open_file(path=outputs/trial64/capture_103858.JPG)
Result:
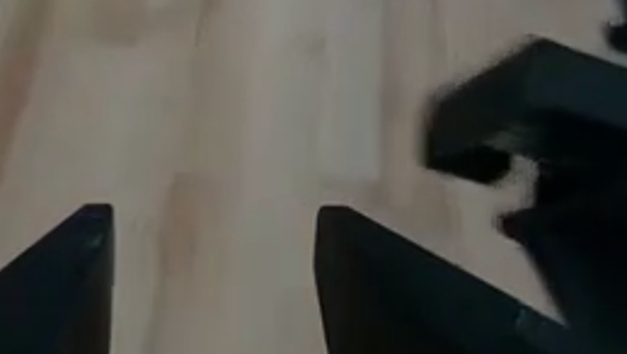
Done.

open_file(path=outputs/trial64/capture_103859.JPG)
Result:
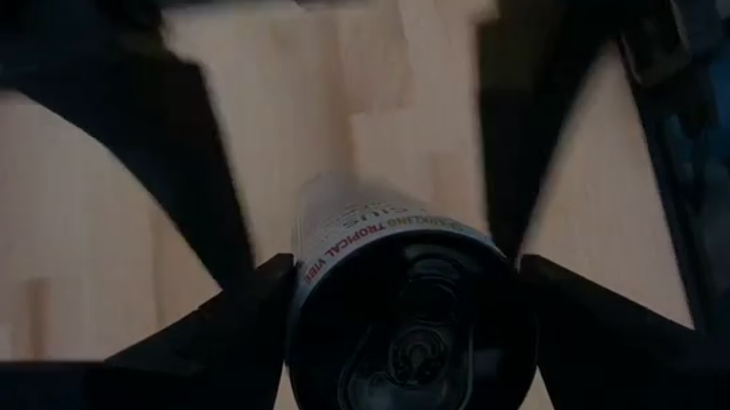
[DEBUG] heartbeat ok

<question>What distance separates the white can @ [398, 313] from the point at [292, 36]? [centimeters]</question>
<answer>Around 26.5 centimeters</answer>
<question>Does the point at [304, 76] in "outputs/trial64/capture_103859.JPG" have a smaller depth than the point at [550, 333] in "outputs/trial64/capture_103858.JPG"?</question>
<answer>No</answer>
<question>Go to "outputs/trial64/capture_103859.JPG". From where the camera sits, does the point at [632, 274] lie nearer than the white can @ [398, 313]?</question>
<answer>No</answer>
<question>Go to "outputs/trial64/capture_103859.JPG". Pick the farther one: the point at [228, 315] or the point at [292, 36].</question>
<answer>The point at [292, 36]</answer>
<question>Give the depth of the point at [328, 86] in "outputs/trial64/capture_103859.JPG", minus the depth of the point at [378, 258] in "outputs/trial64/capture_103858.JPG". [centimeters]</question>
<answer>21.3 centimeters</answer>
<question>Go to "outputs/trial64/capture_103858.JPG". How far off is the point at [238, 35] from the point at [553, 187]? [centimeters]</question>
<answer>Around 40.3 centimeters</answer>
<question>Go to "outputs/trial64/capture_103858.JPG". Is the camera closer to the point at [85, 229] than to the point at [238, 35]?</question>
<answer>Yes</answer>
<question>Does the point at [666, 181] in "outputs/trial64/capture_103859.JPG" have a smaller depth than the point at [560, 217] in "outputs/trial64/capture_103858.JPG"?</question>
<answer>No</answer>
